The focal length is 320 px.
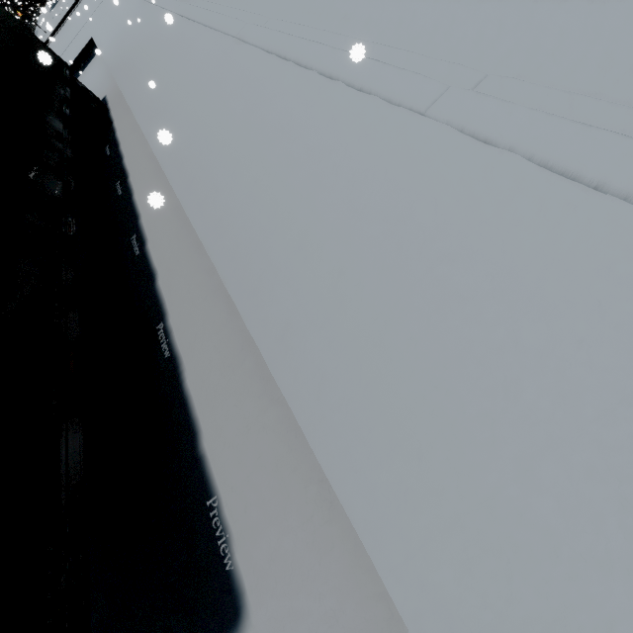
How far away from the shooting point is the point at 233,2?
7.38 metres

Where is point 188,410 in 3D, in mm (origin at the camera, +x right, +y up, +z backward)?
(-1496, -1103, -3697)

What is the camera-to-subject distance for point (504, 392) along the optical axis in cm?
183

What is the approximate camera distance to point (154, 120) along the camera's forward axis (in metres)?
6.42

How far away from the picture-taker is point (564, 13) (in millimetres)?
2822

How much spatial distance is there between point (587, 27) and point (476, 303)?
272cm

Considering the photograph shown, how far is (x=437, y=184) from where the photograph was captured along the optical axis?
99.5 inches

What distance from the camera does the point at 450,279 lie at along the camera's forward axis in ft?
7.23

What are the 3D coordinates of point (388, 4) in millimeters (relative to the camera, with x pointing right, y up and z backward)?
(960, 4179, -4238)

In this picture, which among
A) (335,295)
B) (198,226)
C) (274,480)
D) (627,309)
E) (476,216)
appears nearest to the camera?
(627,309)

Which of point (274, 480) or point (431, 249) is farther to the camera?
point (274, 480)

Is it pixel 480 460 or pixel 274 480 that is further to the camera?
pixel 274 480

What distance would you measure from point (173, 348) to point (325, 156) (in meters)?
3.06

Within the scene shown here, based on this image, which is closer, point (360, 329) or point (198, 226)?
point (360, 329)

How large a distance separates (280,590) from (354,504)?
120cm

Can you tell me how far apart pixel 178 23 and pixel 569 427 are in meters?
11.5

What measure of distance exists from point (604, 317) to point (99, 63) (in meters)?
20.2

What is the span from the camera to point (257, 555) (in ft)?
8.80

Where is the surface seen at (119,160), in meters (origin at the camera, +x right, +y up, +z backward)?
(-5.05, 3.99, -8.10)

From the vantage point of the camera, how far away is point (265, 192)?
12.0 ft

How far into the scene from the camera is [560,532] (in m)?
1.51

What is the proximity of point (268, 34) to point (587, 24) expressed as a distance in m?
4.38

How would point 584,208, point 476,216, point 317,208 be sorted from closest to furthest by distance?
1. point 584,208
2. point 476,216
3. point 317,208
